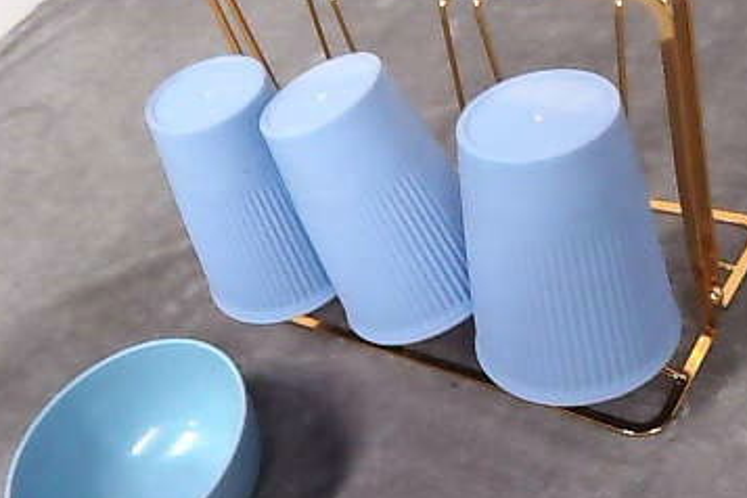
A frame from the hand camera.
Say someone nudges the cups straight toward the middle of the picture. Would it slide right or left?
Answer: Left.
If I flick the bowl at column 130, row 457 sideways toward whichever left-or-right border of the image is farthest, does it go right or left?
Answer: Right.
